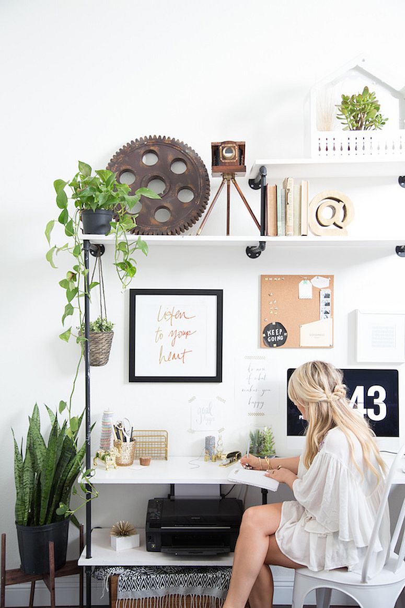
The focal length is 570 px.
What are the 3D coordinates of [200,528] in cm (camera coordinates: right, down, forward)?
(-1, 88, 224)

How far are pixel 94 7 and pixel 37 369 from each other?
1.64m

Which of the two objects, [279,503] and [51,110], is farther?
[51,110]

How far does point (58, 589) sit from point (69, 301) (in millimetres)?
1336

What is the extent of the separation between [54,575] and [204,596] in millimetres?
598

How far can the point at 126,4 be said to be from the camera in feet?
8.43

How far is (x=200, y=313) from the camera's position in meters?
2.57

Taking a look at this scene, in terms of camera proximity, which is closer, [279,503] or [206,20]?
[279,503]

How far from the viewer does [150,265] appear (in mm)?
2568

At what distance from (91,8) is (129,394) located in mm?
1732

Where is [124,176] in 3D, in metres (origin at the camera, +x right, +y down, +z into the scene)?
(-0.35, -0.56, 2.54)

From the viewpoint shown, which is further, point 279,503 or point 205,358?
point 205,358

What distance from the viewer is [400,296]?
259 centimetres

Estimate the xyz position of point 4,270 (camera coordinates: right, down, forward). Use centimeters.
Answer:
(-88, -15, 255)

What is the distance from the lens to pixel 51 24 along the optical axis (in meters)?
2.56

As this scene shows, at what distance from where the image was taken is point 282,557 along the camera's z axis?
6.68ft

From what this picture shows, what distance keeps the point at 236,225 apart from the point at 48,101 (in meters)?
1.00

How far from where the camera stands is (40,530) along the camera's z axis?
228 centimetres

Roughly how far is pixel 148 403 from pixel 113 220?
2.69 feet

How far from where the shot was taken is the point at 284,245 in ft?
8.13

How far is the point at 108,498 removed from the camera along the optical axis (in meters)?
2.56
